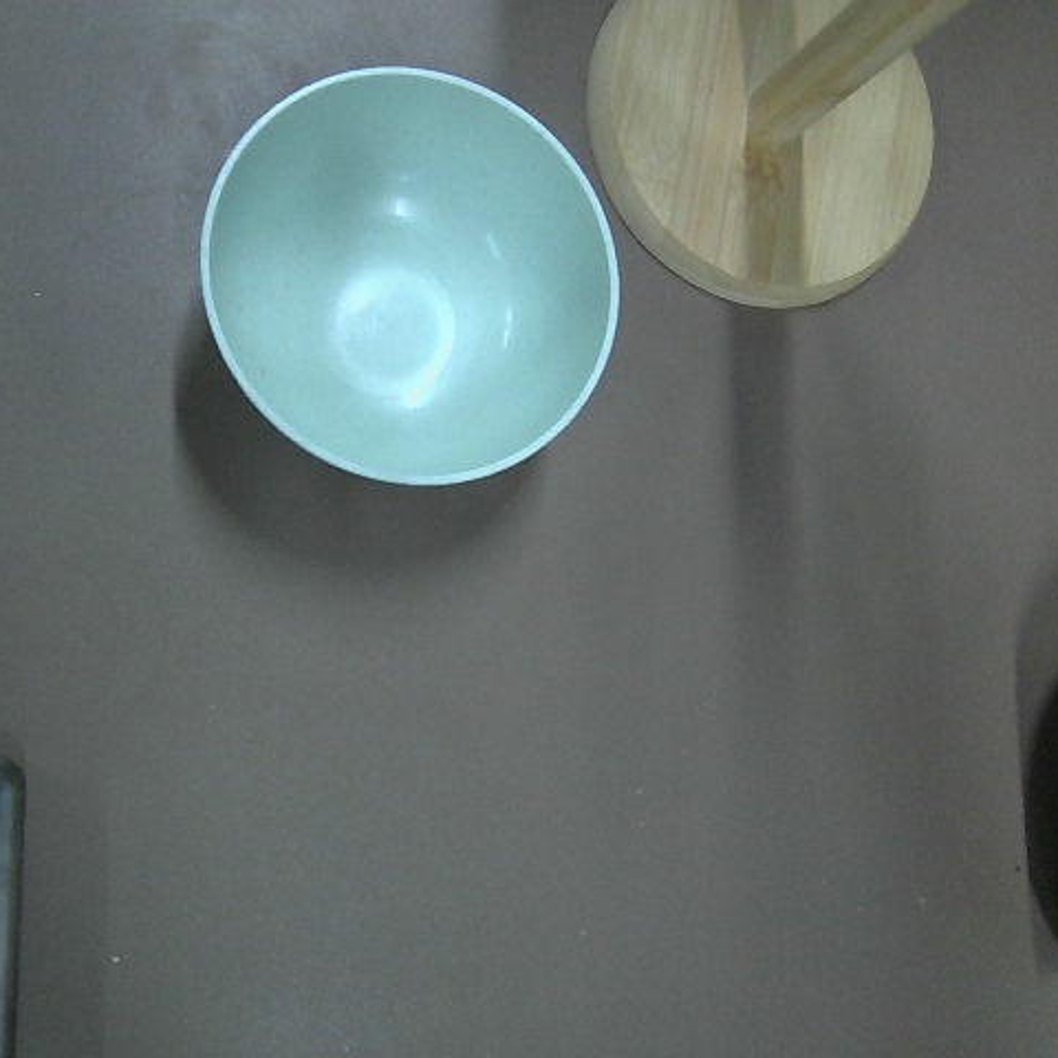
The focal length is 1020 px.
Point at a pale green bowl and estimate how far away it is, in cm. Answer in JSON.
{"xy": [408, 254], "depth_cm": 36.4}
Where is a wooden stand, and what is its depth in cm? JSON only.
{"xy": [765, 133], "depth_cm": 39.4}
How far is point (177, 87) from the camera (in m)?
0.364
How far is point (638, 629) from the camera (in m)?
0.379
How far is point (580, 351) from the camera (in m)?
0.334
